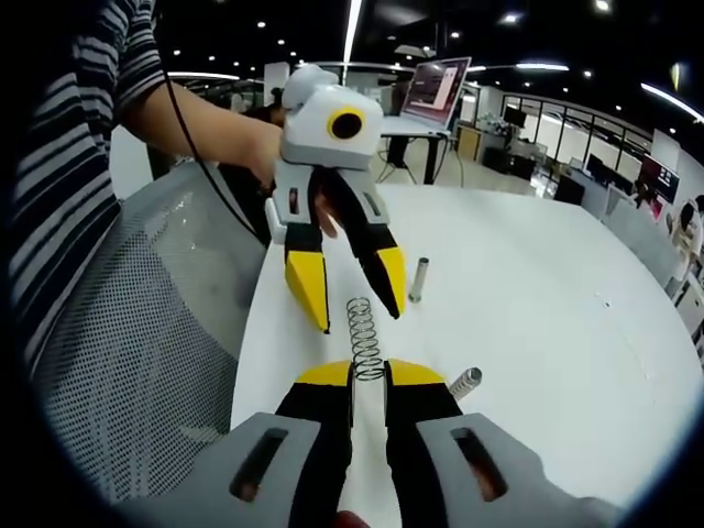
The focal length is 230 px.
The nearer to the camera, of pixel (520, 404) and pixel (343, 273), is pixel (520, 404).
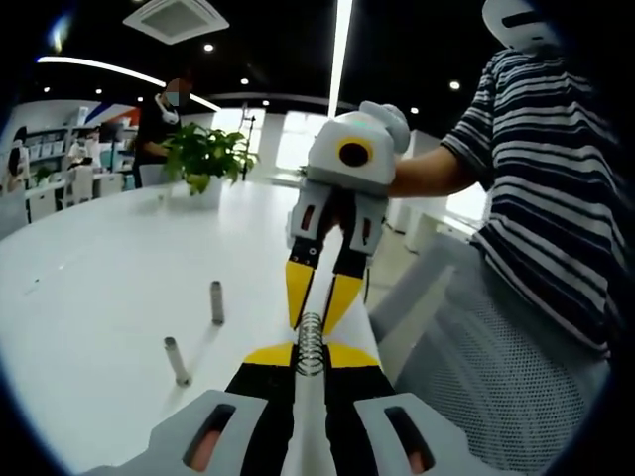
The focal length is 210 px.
The nearer to the camera, of pixel (313, 155) and pixel (200, 107), is pixel (313, 155).
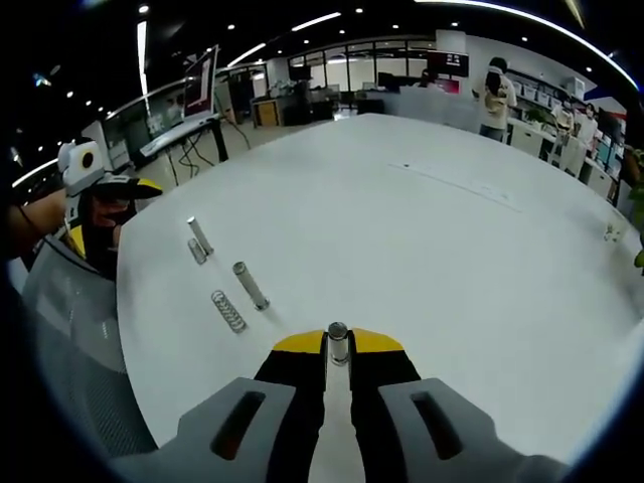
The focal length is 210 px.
The nearer to the camera, of pixel (349, 278) and pixel (475, 155), is pixel (349, 278).
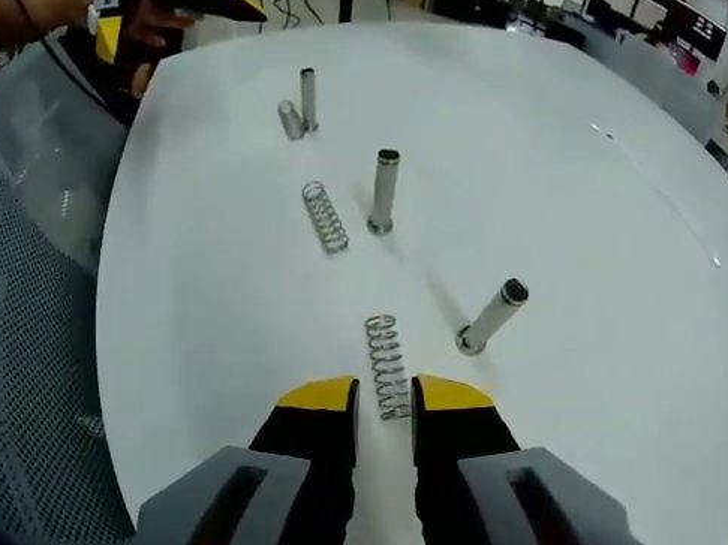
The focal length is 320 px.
The nearer to the camera, of pixel (370, 312) and pixel (176, 198), is pixel (370, 312).
